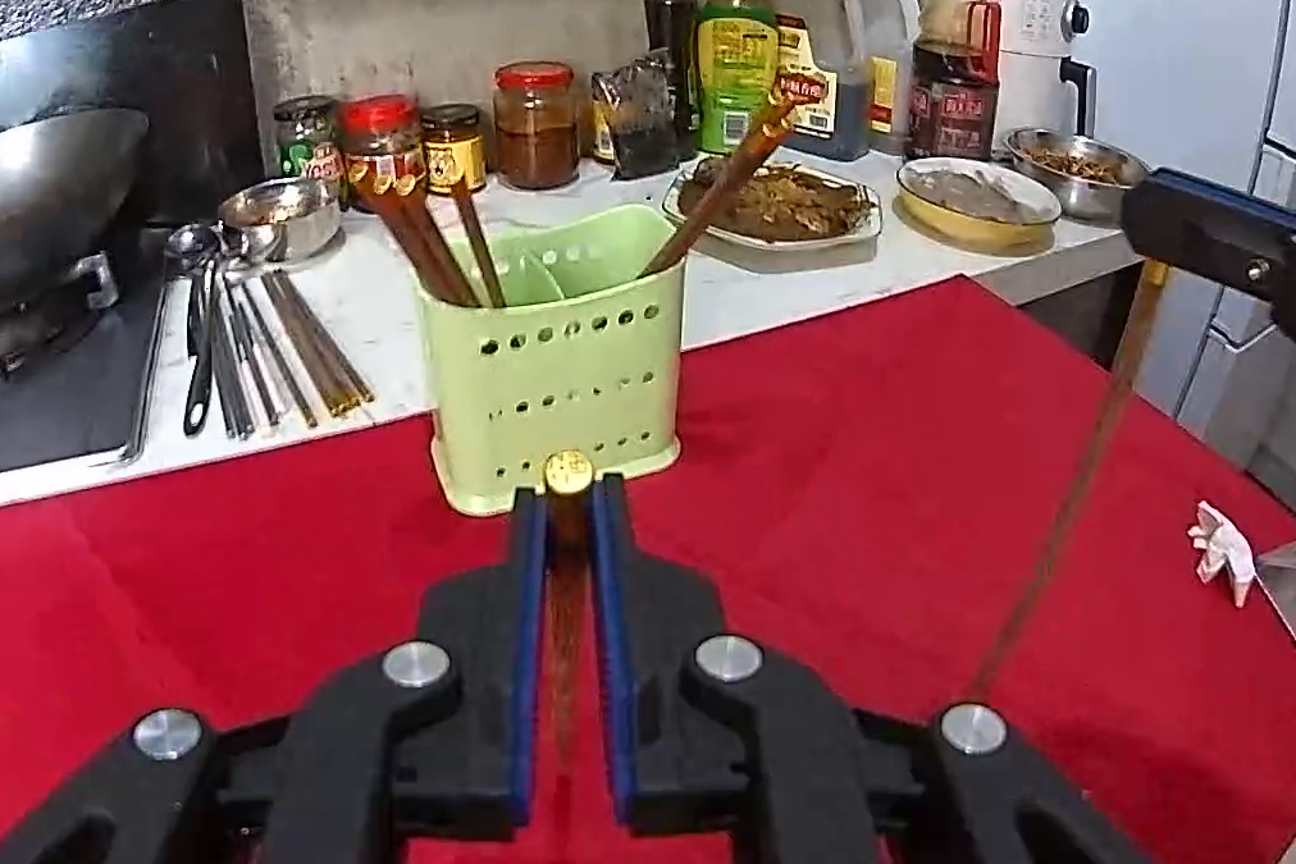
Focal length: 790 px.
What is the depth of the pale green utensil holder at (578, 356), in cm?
41.8
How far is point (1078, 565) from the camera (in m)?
0.36
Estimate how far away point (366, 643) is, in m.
0.36
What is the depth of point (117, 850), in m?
0.05
